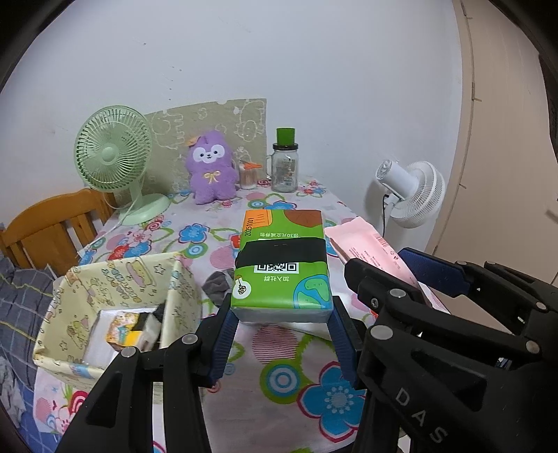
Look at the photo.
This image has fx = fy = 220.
What margin of depth does the small toothpick jar at (x=248, y=175) have over the green tissue pack at (x=283, y=264)?
roughly 50.9 cm
Given the white fan at (x=412, y=191) and the yellow fabric box at (x=115, y=293), return the one closer to the camera.
the yellow fabric box
Is it more than 53 cm from the camera to the grey pouch at (x=218, y=287)? (Y/N)
N
The purple plush at (x=211, y=171) is how far from the camera?
roughly 54.5 cm
How much distance separates the camera from the green desk fan at (x=113, y=153)?
roughly 33.9 cm
